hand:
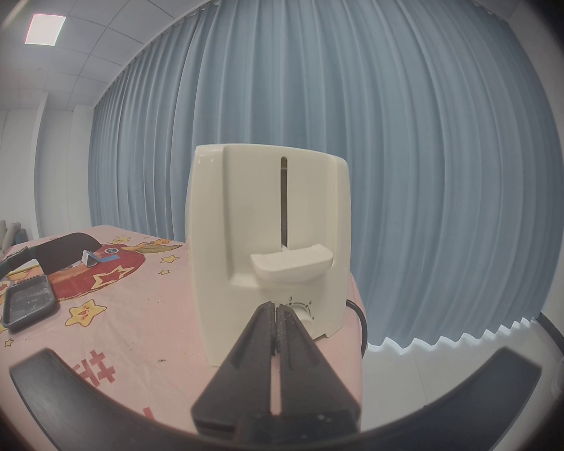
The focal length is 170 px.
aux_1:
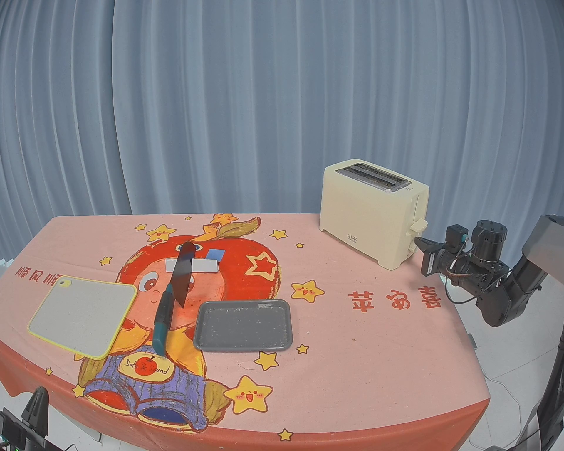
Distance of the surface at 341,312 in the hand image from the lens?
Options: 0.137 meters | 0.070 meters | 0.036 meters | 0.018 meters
0.137 meters

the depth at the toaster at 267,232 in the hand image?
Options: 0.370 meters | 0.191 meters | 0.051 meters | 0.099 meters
0.099 meters

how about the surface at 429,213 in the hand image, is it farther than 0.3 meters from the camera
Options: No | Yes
Yes

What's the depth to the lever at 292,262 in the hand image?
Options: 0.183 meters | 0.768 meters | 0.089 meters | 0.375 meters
0.089 meters

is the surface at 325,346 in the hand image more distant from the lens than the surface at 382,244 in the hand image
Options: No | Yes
No

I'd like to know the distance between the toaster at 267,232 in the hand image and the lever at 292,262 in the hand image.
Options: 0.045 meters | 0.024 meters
0.024 meters

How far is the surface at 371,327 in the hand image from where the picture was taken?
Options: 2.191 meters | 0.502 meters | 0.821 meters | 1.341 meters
0.821 meters

